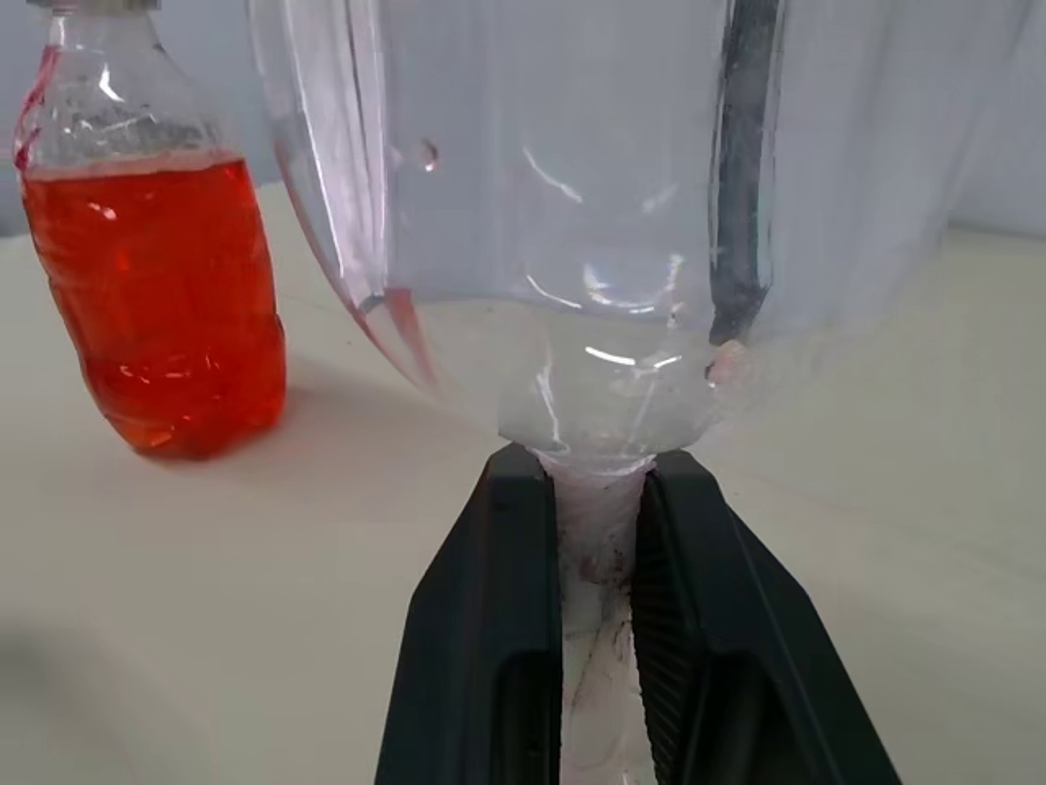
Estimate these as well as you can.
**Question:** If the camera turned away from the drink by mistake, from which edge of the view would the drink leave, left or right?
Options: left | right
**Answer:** left

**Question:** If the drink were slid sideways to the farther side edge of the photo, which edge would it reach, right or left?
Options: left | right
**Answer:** right

